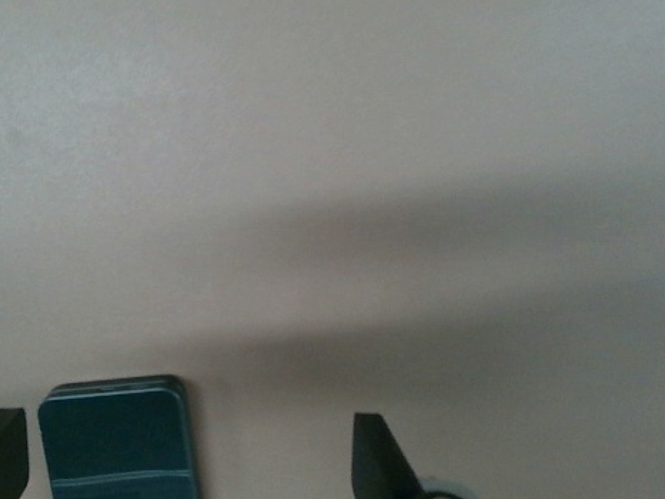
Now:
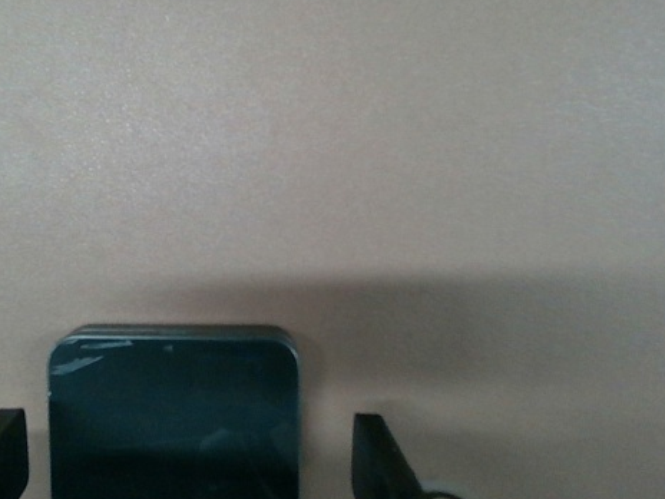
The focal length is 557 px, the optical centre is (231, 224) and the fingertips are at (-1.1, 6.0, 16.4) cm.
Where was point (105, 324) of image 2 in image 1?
[82, 383]
